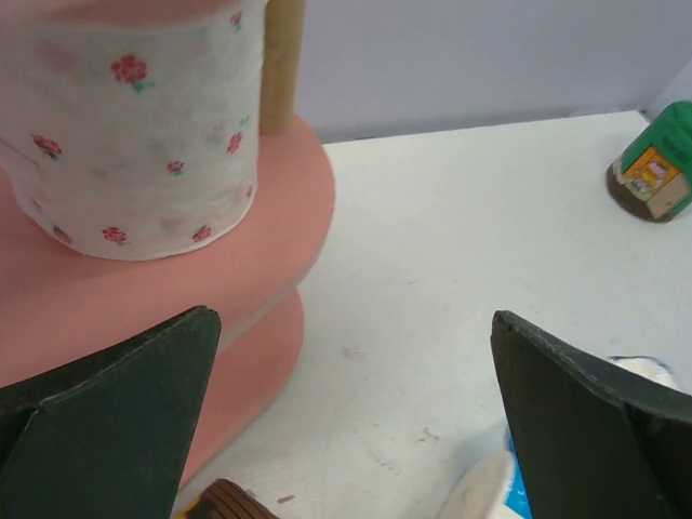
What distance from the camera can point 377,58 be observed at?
0.495m

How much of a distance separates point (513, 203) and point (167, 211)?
468 millimetres

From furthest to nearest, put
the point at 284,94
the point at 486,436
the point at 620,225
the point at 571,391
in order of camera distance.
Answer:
1. the point at 620,225
2. the point at 486,436
3. the point at 284,94
4. the point at 571,391

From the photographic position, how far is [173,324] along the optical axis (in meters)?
0.126

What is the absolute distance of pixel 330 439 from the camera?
374 mm

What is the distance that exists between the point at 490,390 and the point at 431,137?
0.334 meters

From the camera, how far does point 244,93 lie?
0.178m

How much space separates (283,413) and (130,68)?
0.301 metres

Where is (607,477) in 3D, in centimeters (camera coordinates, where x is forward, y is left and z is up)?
(7.3, -4.3, -3.6)

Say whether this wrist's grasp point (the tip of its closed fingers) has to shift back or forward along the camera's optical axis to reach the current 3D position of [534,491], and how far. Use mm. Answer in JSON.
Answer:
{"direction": "back", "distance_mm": 42}

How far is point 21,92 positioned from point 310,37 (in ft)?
1.168

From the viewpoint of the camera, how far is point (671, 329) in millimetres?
501

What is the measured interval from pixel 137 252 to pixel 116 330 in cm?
3.6

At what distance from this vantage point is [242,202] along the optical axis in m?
0.229

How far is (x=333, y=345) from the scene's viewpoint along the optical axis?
42.0 cm

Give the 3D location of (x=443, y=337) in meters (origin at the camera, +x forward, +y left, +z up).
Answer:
(0.444, -0.094, -0.075)

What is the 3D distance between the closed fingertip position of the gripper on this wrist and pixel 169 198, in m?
0.091

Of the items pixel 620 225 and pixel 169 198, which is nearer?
pixel 169 198

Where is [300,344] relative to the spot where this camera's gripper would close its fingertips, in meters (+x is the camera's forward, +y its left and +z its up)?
(0.238, 0.039, -0.051)

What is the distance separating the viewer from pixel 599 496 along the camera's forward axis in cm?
7.6

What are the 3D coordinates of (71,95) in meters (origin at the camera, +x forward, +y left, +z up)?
(0.140, 0.080, 0.048)

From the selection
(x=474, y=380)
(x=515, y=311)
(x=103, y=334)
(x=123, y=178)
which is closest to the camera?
(x=123, y=178)

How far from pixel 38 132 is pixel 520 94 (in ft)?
1.990

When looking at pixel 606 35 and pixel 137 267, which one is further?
pixel 606 35

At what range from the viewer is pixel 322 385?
0.397m

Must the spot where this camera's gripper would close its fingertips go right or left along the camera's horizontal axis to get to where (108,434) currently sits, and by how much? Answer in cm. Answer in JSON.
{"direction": "left", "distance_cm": 4.8}

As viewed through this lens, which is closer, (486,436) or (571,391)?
(571,391)
